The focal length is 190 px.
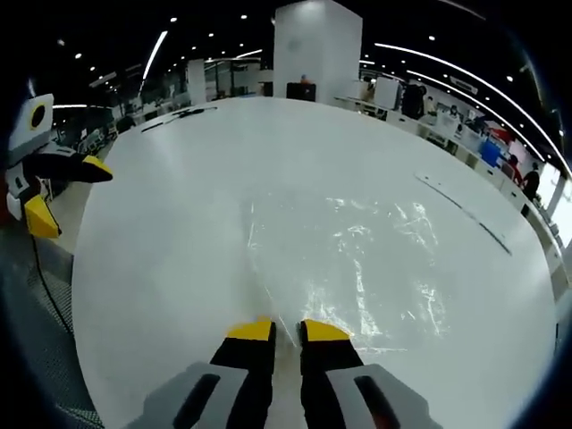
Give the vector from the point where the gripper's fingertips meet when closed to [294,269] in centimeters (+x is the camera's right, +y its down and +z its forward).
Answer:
(-0.5, -2.1, 2.8)

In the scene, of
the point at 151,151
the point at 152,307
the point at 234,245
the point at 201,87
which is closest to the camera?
the point at 152,307

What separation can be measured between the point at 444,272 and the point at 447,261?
0.066 ft

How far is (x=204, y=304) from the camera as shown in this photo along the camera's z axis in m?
0.127

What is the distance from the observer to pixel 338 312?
0.421ft

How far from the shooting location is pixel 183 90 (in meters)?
3.631

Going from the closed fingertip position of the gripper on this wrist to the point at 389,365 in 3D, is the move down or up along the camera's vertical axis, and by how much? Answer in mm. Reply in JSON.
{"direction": "down", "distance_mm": 43}

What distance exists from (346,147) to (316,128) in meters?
0.155

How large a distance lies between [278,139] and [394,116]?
2019 millimetres

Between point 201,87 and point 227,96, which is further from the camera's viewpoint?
point 227,96

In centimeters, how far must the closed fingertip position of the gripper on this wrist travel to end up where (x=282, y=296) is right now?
1.8

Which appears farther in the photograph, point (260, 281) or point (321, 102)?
point (321, 102)

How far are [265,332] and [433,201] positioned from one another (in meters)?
0.326

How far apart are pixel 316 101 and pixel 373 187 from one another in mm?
2373

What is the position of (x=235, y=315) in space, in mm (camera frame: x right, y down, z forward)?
(-37, 64, 123)

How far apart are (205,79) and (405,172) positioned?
6.033 meters

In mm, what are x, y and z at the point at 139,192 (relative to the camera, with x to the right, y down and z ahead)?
(-239, -58, 234)

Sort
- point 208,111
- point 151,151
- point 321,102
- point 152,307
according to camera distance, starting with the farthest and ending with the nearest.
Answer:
point 321,102 > point 208,111 > point 151,151 > point 152,307

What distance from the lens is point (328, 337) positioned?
0.258ft

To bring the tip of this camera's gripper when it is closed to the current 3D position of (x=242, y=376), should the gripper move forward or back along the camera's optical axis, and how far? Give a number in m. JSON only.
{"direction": "back", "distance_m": 0.077}

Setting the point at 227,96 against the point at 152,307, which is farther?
the point at 227,96

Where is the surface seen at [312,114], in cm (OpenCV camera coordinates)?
(10.1, -45.5, 65.3)

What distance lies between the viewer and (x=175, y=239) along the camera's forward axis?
17.1cm

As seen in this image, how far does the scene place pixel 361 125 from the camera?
590 millimetres

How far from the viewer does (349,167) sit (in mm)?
301

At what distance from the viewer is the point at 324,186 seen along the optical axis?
0.250m

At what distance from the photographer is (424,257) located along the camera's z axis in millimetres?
166
